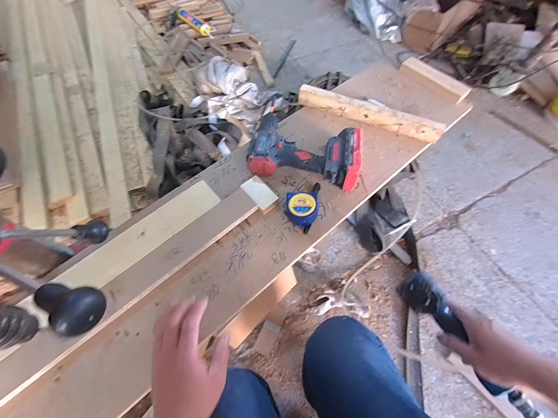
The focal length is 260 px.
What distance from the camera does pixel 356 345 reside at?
39.4 cm

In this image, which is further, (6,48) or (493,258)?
(6,48)

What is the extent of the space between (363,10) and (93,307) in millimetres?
1983

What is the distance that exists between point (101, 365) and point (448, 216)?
1.129m

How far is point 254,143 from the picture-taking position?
54.1 centimetres

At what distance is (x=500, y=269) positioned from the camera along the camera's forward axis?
90.0 cm

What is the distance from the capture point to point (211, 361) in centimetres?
34.1

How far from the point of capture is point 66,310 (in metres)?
0.195

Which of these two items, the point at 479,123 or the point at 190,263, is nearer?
the point at 190,263

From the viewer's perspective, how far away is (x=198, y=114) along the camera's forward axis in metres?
1.174

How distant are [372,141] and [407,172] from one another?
21.91 inches

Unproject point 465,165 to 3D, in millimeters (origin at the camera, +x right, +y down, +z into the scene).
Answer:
(800, -185, 1116)

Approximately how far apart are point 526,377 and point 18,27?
221.4 cm

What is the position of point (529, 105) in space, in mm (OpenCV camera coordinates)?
(1232, -510, 1285)

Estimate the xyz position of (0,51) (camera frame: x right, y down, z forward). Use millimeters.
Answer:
(-1198, -678, 1123)

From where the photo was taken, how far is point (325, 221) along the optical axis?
1.672 ft

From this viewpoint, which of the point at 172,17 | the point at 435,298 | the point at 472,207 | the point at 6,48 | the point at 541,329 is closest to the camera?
the point at 435,298

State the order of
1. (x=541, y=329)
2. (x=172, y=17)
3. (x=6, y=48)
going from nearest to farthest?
(x=541, y=329), (x=6, y=48), (x=172, y=17)

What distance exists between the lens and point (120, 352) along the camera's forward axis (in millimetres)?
412

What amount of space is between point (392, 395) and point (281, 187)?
0.384 meters

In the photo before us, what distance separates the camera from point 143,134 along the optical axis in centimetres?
106.7

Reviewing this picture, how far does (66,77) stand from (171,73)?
0.460m

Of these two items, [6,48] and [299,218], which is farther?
[6,48]
